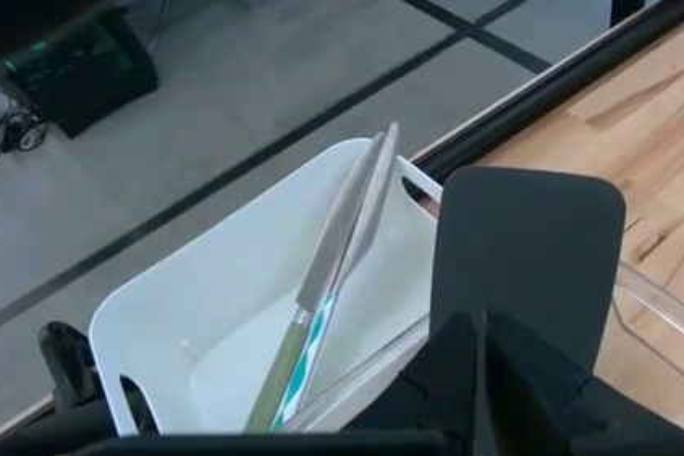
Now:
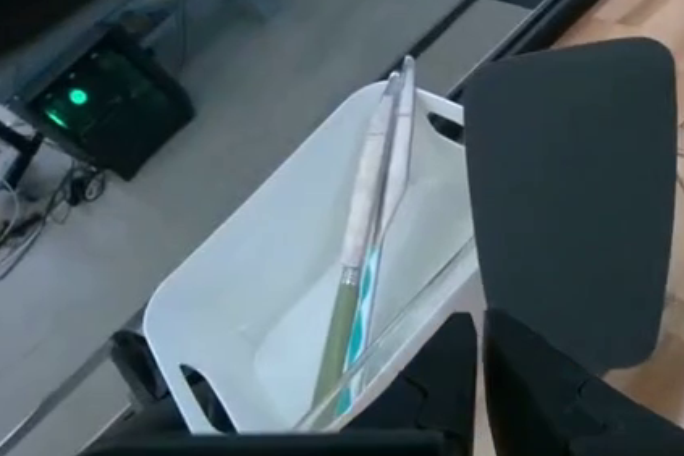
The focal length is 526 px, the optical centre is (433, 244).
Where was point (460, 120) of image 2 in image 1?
[434, 196]
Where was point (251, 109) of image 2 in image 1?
[218, 93]
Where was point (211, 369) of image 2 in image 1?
[147, 381]
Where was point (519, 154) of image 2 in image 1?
[481, 252]
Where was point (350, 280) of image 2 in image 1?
[302, 320]
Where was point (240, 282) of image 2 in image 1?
[192, 299]
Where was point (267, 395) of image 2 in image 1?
[197, 413]
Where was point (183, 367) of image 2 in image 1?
[122, 378]
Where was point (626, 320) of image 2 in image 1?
hidden
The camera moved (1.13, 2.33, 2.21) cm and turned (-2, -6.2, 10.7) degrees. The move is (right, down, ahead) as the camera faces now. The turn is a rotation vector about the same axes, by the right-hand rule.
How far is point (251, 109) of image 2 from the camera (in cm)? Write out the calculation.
Same point in image 1: (218, 93)
Lens distortion: small
Corrected for the turn = (218, 93) rotated by (2, 6.2, -10.7) degrees = (255, 116)
Disparity in y = 116 - 109 = 7 px, too small to triangulate
Estimated depth ≈ 239.6 cm
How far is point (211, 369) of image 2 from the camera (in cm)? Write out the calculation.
Same point in image 1: (147, 381)
Lens distortion: small
Corrected for the turn = (147, 381) rotated by (2, 6.2, -10.7) degrees = (245, 398)
Disparity in x = 245 - 211 = 34 px
Pixels from centre = 245 - 433 = -188 px
Depth = (focal length · move right - pixels from centre · move ahead) / disparity = (526 · 1.13 - (-188) · 2.21) / 34 = (594.38 - (-415.48)) / 34 = 1009.86 / 34 = 29.7 cm
